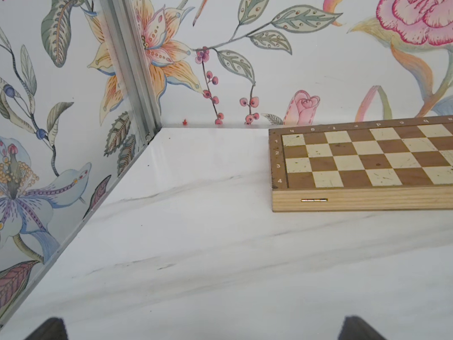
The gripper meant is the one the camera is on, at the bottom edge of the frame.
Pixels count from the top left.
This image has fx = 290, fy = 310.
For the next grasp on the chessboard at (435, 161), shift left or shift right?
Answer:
Right.
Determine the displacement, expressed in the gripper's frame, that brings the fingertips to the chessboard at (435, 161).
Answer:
Right by 22.9 cm, down by 3.0 cm, forward by 19.5 cm.
